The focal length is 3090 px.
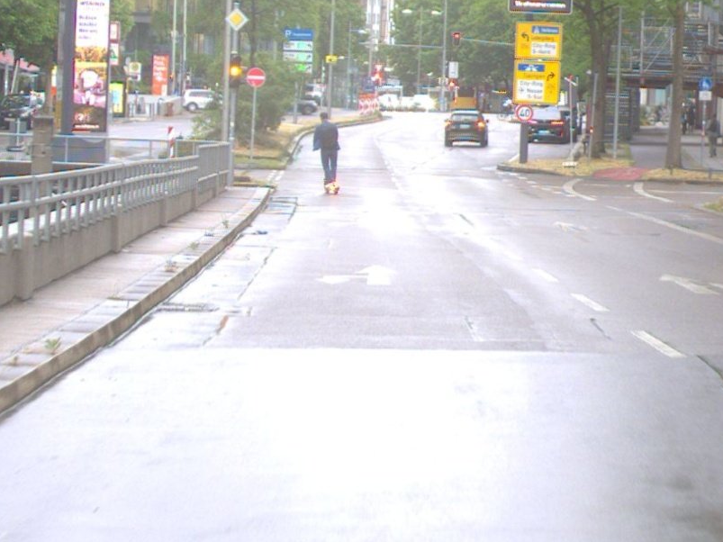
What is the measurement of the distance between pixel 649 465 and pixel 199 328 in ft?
33.0

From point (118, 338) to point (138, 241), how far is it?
1319 cm

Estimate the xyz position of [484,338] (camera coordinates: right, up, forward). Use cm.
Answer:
(96, -51, 2390)

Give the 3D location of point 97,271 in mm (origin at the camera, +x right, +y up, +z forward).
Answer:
(-2511, 0, 29647)

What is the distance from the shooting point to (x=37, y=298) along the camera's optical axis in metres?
24.7

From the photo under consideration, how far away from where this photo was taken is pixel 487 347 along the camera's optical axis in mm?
22784

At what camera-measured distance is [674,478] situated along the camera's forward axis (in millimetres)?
14119

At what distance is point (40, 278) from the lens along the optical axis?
2491cm

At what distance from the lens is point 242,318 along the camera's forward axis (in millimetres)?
25947

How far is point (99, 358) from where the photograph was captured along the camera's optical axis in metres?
20.4

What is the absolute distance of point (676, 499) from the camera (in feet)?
43.8

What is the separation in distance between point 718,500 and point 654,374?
22.1 feet

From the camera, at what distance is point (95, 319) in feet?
76.1

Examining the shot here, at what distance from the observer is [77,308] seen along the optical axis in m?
24.1

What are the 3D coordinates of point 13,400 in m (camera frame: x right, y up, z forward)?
(-1.82, -0.67, 16.40)
